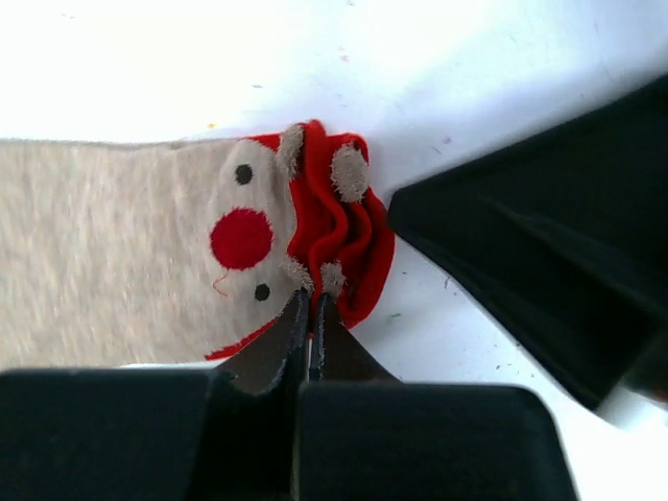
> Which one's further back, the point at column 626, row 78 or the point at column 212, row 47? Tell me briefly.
I think the point at column 626, row 78.
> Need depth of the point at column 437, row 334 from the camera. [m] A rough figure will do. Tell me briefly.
About 0.19 m.
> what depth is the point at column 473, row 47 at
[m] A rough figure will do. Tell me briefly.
The camera is 0.17 m from the point at column 473, row 47.
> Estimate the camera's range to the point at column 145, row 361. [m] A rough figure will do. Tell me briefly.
The point at column 145, row 361 sits about 0.15 m away.
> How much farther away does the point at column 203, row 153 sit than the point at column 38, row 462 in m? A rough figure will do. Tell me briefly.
About 0.12 m further away.
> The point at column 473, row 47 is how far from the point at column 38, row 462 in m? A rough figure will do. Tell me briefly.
Looks like 0.20 m.
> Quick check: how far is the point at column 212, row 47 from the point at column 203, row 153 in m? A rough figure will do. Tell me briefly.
~0.04 m
